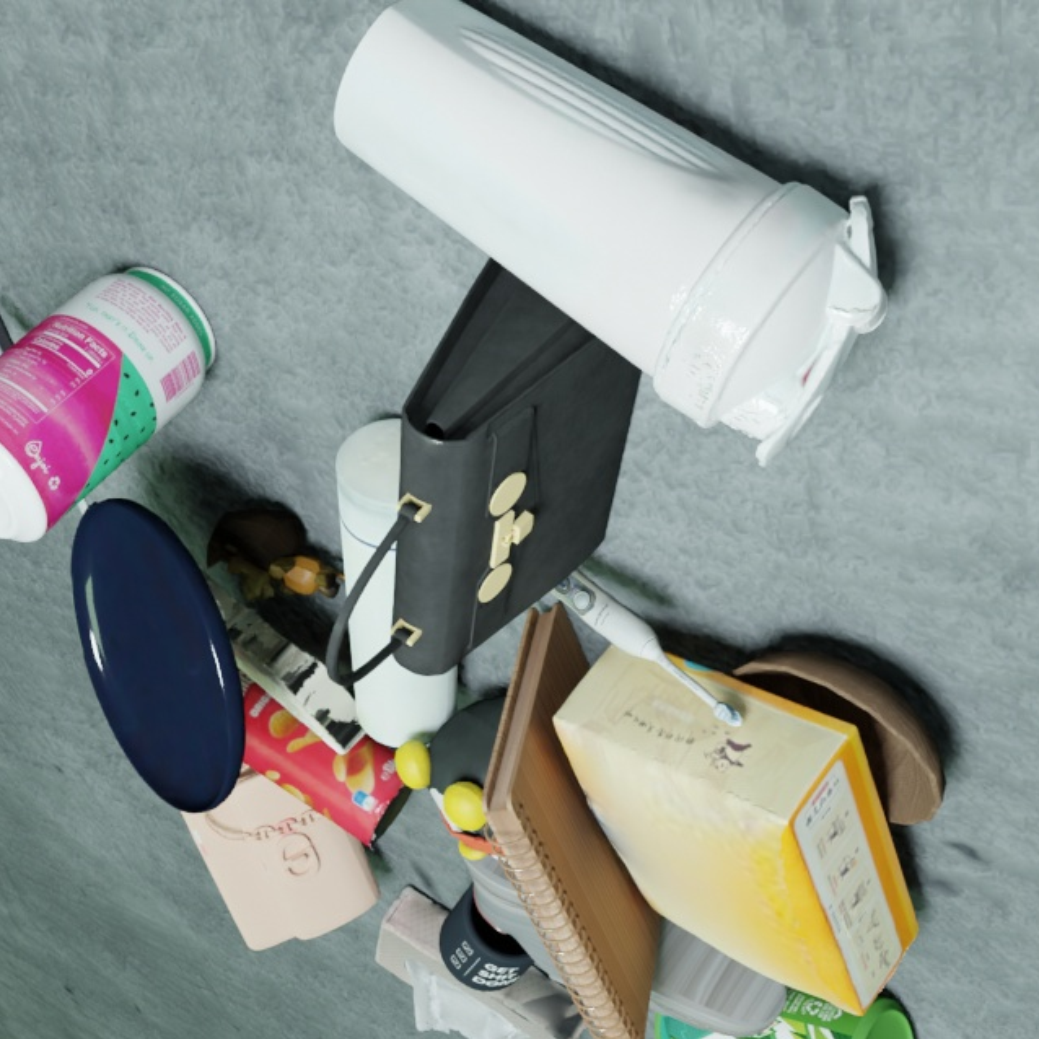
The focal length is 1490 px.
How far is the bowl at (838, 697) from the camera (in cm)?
73.7
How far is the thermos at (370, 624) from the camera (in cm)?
87.4
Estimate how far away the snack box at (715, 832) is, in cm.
78.8
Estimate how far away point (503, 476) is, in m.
0.64
